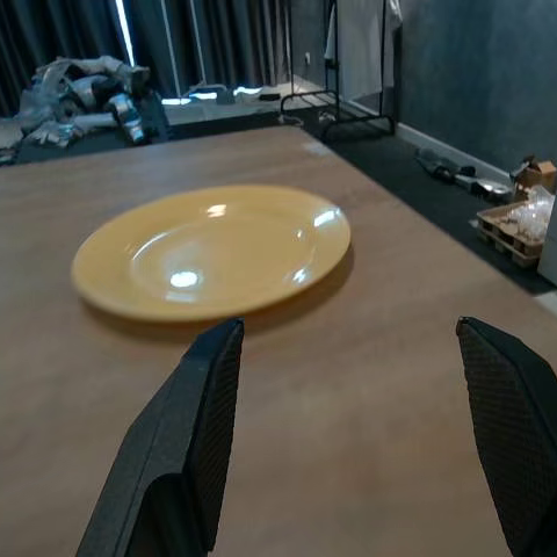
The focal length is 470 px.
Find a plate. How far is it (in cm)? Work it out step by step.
Location: (205, 273)
Opposite edges: (72, 270), (350, 236)
Apparent span = √((350 − 72)² + (270 − 236)²) = 280 px
Real span ≈ 20.1 cm
Depth = focal length × real span / apparent span = 470 × 20.1 / 280 = 33.7 cm
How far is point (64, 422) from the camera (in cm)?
22.9
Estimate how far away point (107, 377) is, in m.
0.253
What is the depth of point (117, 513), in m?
0.062
